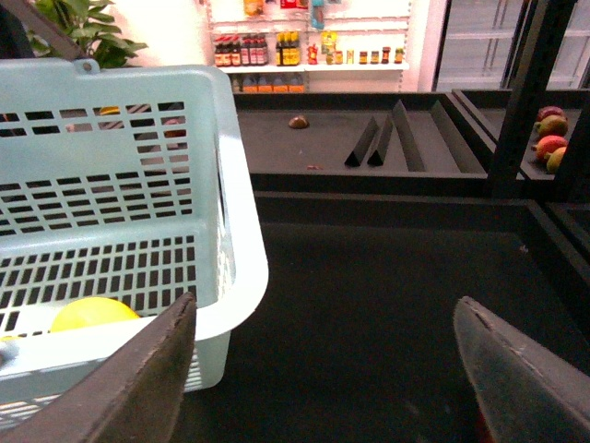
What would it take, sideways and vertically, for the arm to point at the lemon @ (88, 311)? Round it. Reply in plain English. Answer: I'd say 19 cm left and 15 cm down.
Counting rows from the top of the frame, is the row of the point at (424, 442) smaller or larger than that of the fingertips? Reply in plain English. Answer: The row number is larger for the point at (424, 442).
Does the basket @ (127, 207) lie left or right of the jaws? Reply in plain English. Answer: It's left for the basket @ (127, 207).
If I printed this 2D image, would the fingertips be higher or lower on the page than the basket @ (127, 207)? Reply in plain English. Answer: The fingertips are lower in the 2D image.
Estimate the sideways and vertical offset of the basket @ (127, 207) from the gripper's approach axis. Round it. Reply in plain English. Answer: Move 21 cm left and 13 cm down.
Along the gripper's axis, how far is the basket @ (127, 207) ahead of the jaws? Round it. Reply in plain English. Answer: Still 31 cm.
